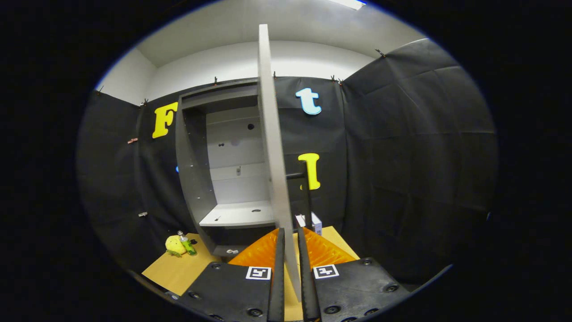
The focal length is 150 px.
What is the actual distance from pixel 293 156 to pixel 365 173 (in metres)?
0.579

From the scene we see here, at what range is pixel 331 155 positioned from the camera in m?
1.176

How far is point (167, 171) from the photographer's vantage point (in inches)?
32.09

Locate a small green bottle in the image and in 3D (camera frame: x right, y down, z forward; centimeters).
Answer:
(187, 243), at (-56.5, 49.1, 55.2)

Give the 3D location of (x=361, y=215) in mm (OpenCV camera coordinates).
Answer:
(597, 457, 1040)

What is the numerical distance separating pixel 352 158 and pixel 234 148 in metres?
0.897

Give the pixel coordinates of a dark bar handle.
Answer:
(307, 192)

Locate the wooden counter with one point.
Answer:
(174, 270)

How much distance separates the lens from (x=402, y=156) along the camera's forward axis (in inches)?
26.21

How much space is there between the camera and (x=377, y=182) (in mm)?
886

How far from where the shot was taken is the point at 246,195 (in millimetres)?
787

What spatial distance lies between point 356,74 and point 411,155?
2.721 feet

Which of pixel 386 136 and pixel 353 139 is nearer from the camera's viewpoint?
pixel 386 136

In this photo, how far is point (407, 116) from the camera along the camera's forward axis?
576 millimetres

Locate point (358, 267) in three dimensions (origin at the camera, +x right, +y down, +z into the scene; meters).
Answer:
(0.040, 0.066, 0.057)

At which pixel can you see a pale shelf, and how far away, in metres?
(238, 214), 0.598 metres

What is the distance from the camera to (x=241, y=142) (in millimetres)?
765

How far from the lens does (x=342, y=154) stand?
1183 mm

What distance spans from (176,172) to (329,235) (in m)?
1.169

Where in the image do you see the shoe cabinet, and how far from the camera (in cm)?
(196,147), 59.8 cm

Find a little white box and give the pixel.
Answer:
[314,222]

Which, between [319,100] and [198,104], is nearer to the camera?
[198,104]

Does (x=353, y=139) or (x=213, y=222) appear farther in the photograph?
(x=353, y=139)
